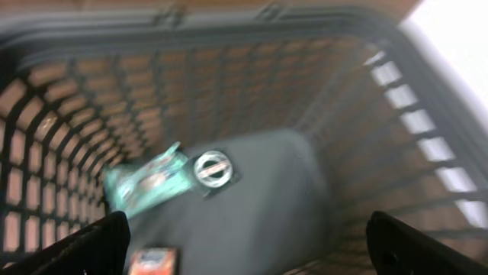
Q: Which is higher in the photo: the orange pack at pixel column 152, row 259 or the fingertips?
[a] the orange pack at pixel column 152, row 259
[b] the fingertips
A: b
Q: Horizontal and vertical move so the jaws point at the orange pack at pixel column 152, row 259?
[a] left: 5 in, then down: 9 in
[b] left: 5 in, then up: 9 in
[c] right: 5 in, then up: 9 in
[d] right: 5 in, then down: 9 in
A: a
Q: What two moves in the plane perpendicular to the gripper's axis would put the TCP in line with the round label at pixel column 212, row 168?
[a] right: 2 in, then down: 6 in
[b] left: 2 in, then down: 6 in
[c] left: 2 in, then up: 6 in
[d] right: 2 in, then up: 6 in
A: b
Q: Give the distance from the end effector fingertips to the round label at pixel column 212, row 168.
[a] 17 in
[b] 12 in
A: b
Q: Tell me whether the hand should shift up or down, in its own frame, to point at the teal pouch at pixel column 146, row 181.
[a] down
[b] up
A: a
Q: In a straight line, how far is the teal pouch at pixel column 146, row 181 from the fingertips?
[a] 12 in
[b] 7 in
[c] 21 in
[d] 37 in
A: a
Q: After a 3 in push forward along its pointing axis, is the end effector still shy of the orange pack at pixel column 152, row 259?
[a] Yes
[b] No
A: a
